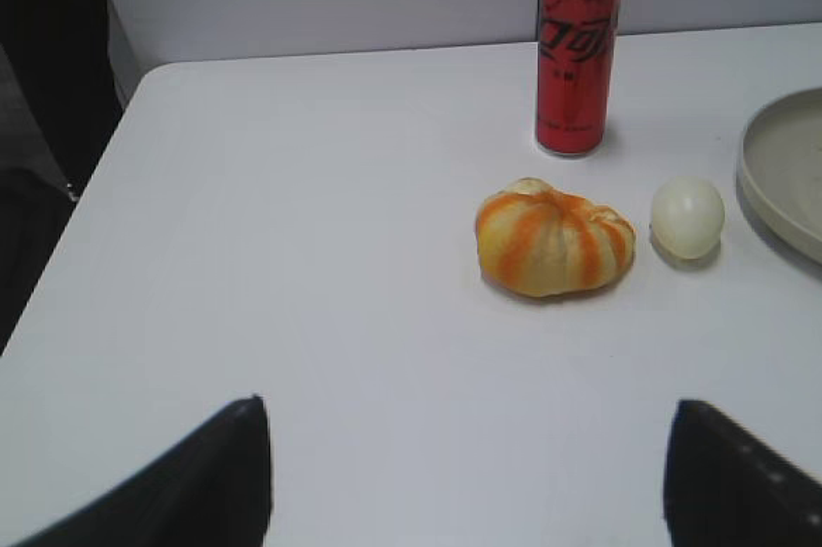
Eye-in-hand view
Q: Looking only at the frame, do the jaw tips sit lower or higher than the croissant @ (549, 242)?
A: lower
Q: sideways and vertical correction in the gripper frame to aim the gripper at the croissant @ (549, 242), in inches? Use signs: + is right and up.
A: (+2.0, -2.2)
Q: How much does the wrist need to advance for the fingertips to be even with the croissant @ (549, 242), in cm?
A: 28.5
